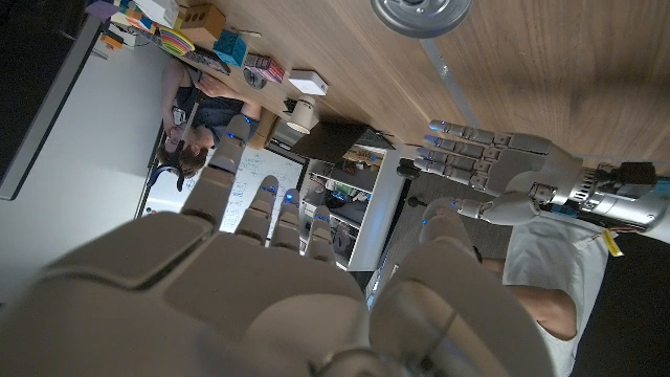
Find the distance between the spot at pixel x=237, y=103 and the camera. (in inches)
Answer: 51.2 in.
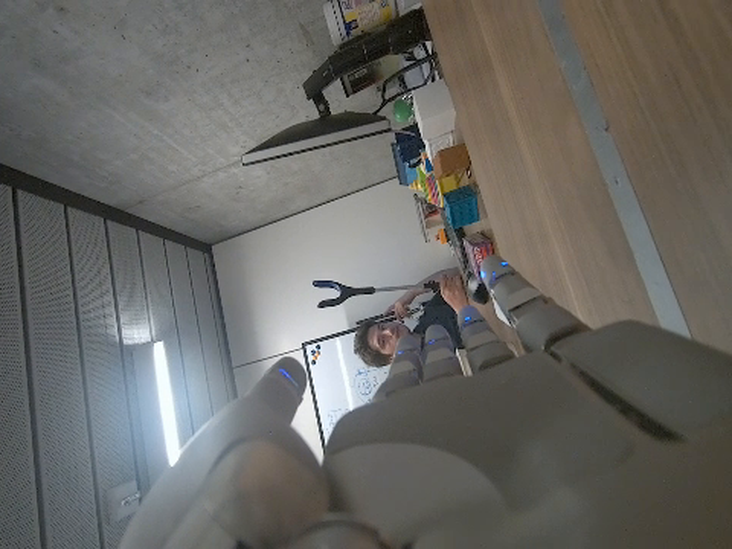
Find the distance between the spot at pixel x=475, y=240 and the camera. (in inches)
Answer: 26.5 in.
